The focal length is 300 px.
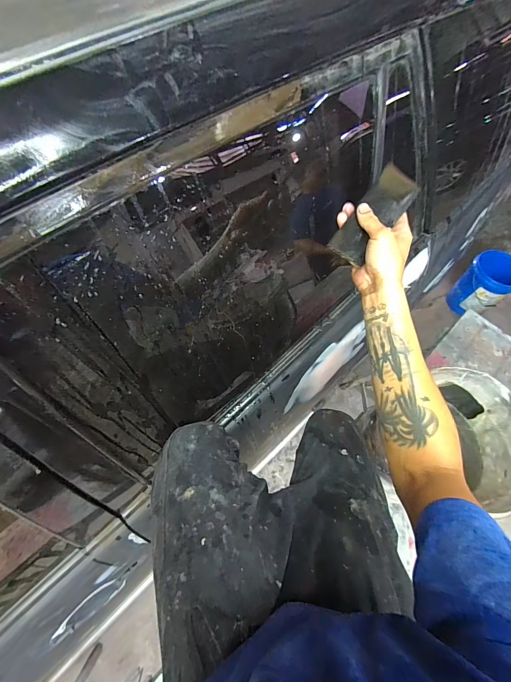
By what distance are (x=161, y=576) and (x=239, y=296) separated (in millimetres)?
412

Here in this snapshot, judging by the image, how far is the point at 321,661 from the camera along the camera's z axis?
0.777 feet

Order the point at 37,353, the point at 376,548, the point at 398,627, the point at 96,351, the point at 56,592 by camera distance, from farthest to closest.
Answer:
the point at 56,592 → the point at 376,548 → the point at 96,351 → the point at 37,353 → the point at 398,627

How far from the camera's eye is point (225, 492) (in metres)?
0.46

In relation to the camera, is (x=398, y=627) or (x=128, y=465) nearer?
(x=398, y=627)

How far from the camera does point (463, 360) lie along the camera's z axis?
37.49 inches

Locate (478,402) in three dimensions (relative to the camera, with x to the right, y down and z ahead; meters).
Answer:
(0.492, 0.136, 0.668)

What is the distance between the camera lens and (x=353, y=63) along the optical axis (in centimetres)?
41.3

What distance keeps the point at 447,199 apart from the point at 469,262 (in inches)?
58.35

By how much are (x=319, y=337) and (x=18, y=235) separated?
23.01 inches

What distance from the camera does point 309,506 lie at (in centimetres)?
53.2

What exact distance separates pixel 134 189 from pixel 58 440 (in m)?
0.55

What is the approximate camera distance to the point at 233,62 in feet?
1.06

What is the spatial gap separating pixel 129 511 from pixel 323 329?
0.55 m

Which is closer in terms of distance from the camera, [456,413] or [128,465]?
[128,465]

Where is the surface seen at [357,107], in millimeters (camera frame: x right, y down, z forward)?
(152, -347, 452)

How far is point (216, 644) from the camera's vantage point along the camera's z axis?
360mm

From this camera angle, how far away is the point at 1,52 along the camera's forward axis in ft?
0.88

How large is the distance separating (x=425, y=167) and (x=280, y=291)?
439mm

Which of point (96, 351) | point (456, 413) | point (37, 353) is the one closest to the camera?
point (37, 353)

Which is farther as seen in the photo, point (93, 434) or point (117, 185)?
point (93, 434)

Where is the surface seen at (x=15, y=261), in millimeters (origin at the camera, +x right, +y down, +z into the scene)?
(-221, -73, 280)

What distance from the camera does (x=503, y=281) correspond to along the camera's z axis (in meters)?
1.87
